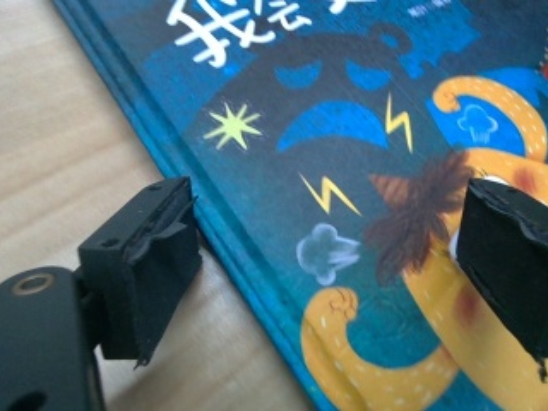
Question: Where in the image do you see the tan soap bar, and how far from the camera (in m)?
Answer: There isn't a tan soap bar in this view.

